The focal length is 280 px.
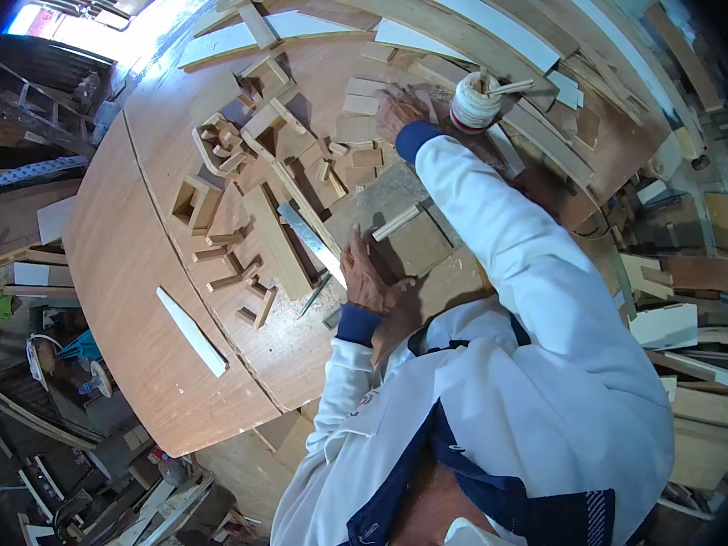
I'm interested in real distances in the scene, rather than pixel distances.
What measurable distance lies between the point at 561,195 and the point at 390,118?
1.224 ft

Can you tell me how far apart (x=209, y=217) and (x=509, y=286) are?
2.008 ft

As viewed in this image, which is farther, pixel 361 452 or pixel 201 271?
pixel 201 271

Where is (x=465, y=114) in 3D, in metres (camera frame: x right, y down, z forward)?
(0.172, -0.268, 0.397)

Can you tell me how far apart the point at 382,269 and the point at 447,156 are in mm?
221

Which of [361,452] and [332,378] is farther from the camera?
[332,378]

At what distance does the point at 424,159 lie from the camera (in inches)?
13.55

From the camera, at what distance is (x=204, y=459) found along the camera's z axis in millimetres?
1708

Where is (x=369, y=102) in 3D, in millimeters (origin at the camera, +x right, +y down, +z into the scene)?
(13, -340, 485)

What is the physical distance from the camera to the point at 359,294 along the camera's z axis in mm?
440

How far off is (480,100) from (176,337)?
0.90m

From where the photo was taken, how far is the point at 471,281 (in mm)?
509

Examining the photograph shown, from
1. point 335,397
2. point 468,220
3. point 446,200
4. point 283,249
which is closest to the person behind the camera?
point 468,220

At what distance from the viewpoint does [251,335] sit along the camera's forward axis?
0.60m

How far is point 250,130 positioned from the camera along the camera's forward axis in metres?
0.48

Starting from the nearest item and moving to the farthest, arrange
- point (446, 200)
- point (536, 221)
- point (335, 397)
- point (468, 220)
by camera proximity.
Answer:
point (536, 221) → point (468, 220) → point (446, 200) → point (335, 397)

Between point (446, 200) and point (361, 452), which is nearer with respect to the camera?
point (361, 452)

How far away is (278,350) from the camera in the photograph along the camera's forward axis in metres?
0.60

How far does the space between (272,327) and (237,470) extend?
192.9cm

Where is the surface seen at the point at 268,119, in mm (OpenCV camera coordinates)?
(-185, -306, 470)

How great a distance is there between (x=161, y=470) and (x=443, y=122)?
9.768ft

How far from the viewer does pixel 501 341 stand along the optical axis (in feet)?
1.30

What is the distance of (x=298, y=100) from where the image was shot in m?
0.52
